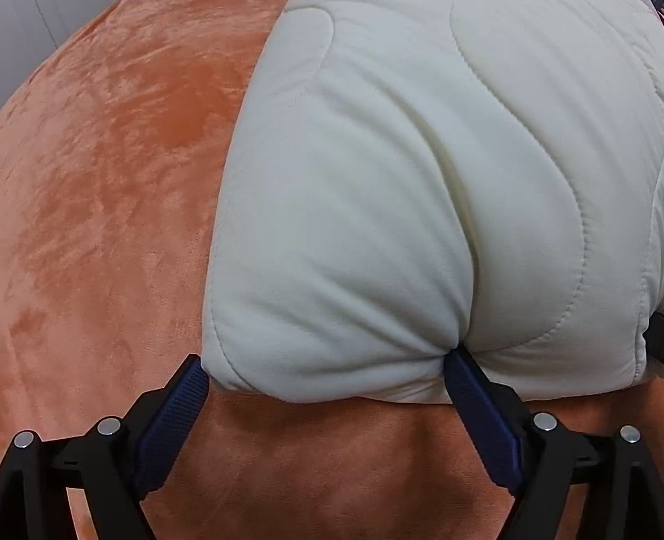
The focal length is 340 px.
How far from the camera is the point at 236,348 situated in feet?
0.259

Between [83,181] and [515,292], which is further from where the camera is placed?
[83,181]

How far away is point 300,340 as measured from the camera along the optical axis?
77mm

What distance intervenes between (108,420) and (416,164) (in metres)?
0.099

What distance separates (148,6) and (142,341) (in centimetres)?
42.5

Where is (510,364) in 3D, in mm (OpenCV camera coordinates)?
(62, 33, 102)

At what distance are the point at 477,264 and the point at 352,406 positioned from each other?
7.5 cm

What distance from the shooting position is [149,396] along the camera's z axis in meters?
0.083

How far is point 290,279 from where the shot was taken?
7.4cm

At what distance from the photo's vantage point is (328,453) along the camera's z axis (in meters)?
0.116

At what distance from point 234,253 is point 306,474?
8.9cm

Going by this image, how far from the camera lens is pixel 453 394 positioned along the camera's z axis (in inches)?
3.99

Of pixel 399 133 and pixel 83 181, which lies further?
pixel 83 181

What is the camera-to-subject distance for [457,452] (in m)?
0.117

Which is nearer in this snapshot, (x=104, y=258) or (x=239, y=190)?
(x=239, y=190)

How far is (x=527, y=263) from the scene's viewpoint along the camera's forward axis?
7.6 cm

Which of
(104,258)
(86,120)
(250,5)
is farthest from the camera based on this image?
(250,5)

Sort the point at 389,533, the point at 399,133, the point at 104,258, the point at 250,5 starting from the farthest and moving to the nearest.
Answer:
the point at 250,5 > the point at 104,258 > the point at 389,533 > the point at 399,133

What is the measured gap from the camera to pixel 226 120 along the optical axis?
186 millimetres

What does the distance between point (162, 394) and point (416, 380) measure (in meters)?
0.080

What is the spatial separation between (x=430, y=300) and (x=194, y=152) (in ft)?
0.514

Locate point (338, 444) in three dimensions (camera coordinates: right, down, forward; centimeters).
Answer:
(0.3, 6.7, 11.7)

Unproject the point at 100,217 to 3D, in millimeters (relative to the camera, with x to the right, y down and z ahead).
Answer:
(-126, -28, 151)
